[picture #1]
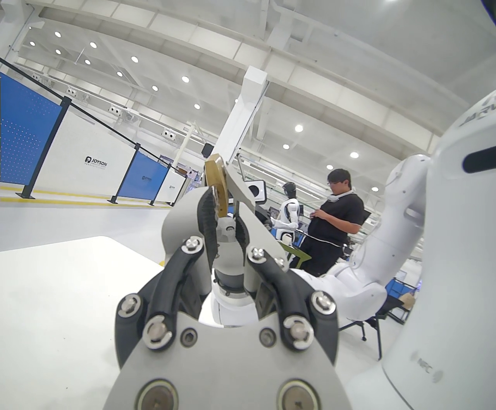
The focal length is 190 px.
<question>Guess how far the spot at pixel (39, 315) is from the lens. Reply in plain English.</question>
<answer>The camera is 0.28 meters from the spot at pixel (39, 315).</answer>
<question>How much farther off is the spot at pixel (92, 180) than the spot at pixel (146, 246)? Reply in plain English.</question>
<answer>Around 0.39 meters, I think.</answer>
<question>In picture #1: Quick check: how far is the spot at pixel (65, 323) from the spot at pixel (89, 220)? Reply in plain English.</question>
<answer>Somewhere around 2.30 meters.</answer>
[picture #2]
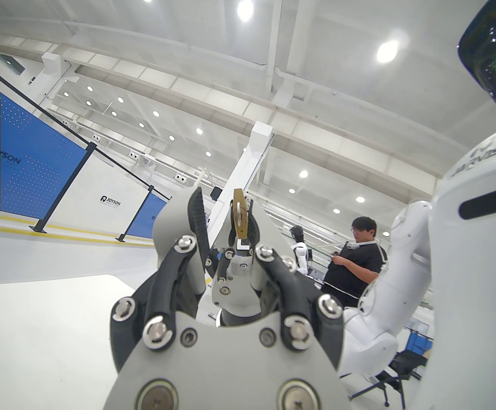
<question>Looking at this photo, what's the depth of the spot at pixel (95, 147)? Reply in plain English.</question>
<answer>It's about 2.16 meters away.</answer>
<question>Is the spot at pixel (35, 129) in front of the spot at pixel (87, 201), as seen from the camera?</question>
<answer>yes</answer>
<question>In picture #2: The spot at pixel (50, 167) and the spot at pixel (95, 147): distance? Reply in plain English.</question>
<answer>roughly 0.53 meters</answer>
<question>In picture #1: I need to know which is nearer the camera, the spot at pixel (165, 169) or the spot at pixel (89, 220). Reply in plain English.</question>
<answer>The nearer one is the spot at pixel (89, 220).</answer>
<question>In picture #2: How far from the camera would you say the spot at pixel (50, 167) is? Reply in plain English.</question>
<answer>1.79 meters, roughly.</answer>
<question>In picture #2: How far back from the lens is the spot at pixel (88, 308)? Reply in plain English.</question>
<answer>The spot at pixel (88, 308) sits about 0.44 meters away.</answer>
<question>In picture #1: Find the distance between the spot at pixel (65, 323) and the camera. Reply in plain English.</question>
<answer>About 0.30 meters from the camera.</answer>
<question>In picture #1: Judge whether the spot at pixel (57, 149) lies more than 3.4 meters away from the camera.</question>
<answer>no</answer>
